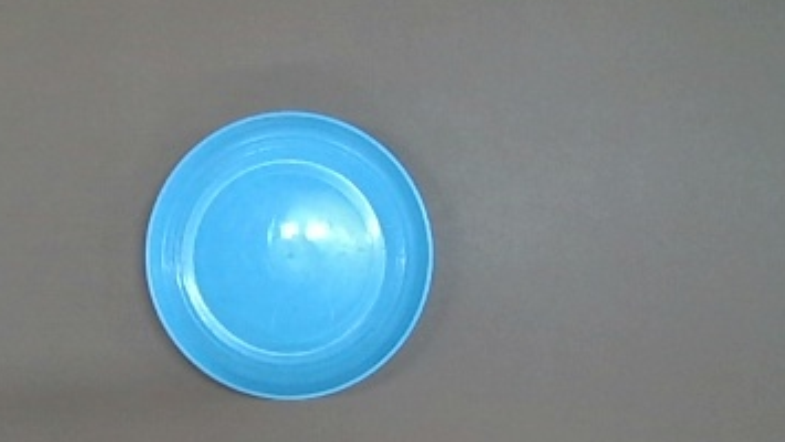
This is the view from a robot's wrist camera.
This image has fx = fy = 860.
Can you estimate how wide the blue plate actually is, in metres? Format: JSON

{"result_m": 0.198}

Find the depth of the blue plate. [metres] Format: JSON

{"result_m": 0.608}

